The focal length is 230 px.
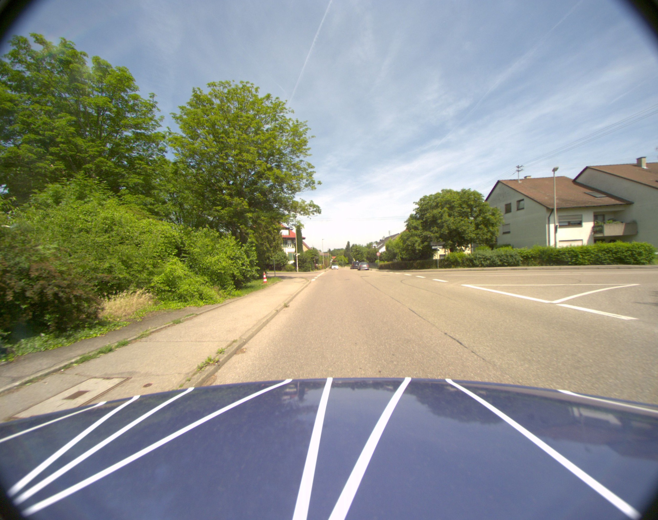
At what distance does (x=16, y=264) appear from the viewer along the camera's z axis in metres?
3.65

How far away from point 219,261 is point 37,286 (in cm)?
559

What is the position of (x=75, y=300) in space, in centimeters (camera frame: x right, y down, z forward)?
(-455, 67, 413)

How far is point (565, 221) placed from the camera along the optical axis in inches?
995

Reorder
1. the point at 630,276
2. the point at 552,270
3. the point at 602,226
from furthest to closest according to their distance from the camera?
the point at 602,226
the point at 552,270
the point at 630,276

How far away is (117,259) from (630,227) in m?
41.4

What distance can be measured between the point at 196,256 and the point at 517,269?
24194 mm

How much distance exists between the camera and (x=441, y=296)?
9.03 meters

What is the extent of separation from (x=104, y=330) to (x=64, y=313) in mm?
928

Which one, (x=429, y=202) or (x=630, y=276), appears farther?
(x=429, y=202)

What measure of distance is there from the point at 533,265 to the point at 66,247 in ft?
96.3

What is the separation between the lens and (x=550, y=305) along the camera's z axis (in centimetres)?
706

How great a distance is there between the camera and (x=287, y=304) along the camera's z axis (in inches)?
328

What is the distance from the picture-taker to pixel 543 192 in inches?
1100

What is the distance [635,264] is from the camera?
17.4 m

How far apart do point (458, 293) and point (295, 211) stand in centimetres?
1280

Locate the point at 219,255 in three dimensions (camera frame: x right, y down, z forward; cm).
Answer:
(-457, -31, 956)

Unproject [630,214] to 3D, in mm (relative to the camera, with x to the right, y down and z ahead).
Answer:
(31750, -5059, 24393)

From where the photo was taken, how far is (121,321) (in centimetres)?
542

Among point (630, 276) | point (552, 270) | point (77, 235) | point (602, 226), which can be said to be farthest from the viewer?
point (602, 226)

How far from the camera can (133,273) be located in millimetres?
7237

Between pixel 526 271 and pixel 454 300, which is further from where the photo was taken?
pixel 526 271

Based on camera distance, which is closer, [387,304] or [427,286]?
[387,304]
